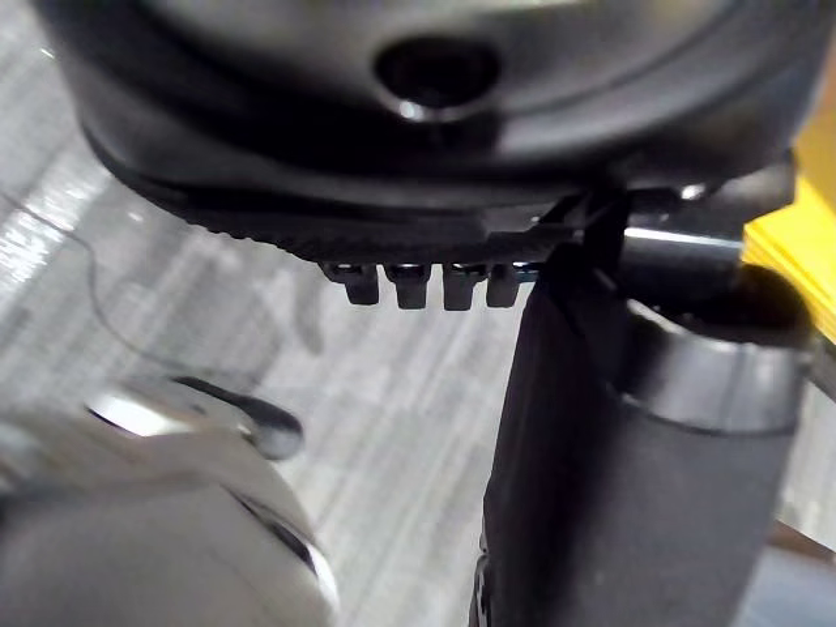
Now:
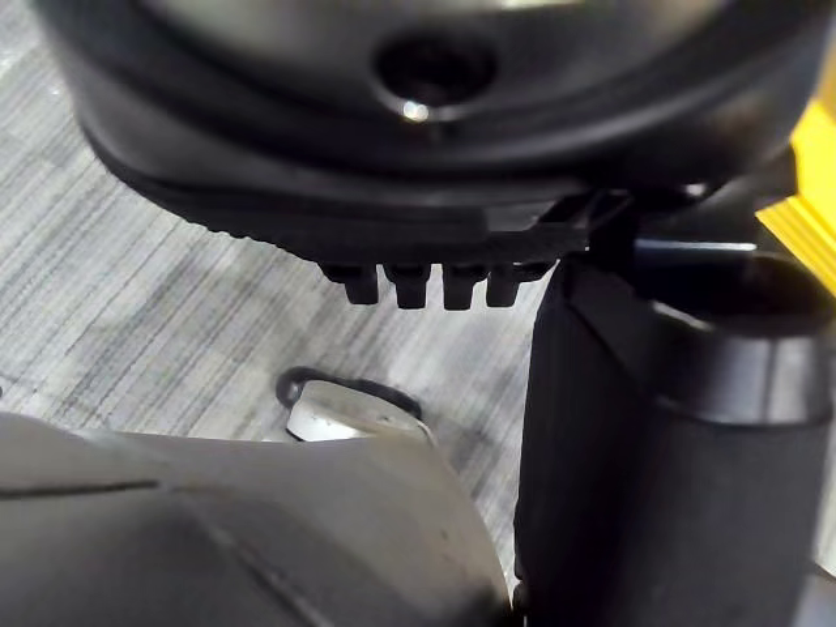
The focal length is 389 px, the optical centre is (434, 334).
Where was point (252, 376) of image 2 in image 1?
[350, 436]
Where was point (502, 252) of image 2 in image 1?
on the gripper
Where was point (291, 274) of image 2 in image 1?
[374, 346]
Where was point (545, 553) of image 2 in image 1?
on the gripper
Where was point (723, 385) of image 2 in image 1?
moved
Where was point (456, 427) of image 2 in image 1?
hidden
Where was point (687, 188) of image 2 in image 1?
on the gripper
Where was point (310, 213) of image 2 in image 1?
on the gripper
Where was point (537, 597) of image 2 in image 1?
on the gripper
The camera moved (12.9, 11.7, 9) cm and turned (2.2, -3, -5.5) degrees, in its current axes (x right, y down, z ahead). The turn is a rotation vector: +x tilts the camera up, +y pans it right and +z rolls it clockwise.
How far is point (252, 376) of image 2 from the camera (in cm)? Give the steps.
In image 1: (350, 436)
Lens distortion: small
With the camera's turn undone = (350, 436) rotated by (-2.2, 3, 5.5) degrees = (360, 443)
Shift in x = 360 - 252 = 108 px
Pixels from centre = 360 - 434 = -74 px
Depth = (focal length · move right - pixels from centre · move ahead) / shift = (389 · 12.9 - (-74) · 9) / 108 = (5018.1 - (-666)) / 108 = 5684.1 / 108 = 52.6 cm
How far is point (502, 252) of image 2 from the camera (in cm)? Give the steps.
In image 1: it moves with the camera, so can't triangulate
Depth ≈ 7.6 cm
